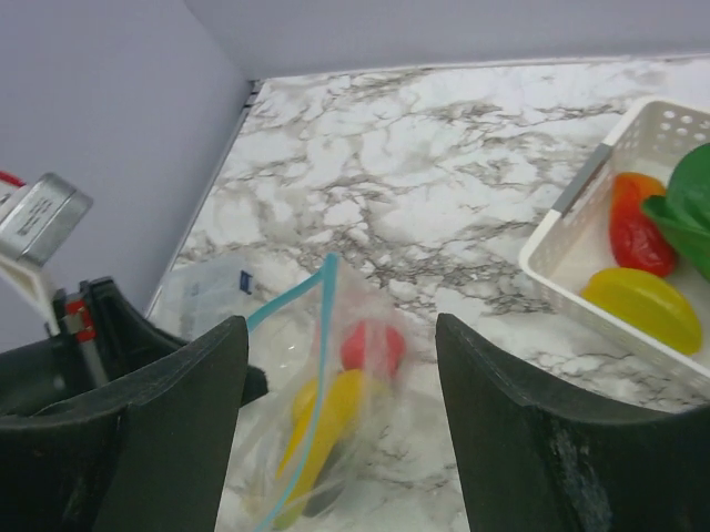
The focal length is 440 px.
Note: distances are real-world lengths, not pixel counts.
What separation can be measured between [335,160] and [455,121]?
177mm

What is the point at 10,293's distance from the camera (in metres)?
0.546

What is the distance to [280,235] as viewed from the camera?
622mm

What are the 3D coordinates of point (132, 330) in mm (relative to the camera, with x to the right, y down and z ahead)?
(-125, 35, 240)

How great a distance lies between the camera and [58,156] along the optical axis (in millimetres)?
570

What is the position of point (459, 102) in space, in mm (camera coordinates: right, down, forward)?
(138, -225, 589)

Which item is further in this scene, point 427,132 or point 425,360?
point 427,132

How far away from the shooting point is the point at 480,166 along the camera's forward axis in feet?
1.758

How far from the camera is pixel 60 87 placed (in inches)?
22.08

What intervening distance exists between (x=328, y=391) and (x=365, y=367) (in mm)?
43

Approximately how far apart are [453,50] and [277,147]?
11.79 inches

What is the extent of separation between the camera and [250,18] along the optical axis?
0.680 m

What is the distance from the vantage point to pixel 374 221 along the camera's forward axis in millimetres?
567

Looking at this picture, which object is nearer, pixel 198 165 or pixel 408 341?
pixel 408 341

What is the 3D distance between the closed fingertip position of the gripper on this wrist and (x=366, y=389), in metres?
0.292

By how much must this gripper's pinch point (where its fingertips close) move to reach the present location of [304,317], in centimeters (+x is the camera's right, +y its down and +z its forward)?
(-6.1, 4.2, 40.2)

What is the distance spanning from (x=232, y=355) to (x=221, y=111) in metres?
0.757

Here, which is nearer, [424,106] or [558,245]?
[558,245]

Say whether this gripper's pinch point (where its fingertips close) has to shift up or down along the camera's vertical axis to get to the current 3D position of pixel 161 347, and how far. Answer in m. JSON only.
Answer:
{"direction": "down", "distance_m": 0.026}

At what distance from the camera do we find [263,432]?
0.510 meters

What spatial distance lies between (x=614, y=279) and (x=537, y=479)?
1.230 feet

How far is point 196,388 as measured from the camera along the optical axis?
0.329 feet

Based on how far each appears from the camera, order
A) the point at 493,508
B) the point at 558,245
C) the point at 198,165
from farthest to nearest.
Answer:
the point at 198,165, the point at 558,245, the point at 493,508

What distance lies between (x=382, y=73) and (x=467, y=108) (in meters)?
0.168

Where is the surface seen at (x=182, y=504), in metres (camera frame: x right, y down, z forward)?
(-0.037, 0.050, 0.092)

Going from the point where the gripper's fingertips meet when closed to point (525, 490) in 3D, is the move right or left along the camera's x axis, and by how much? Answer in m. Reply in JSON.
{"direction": "right", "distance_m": 0.034}

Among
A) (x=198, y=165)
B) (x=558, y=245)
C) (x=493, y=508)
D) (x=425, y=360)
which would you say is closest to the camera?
(x=493, y=508)
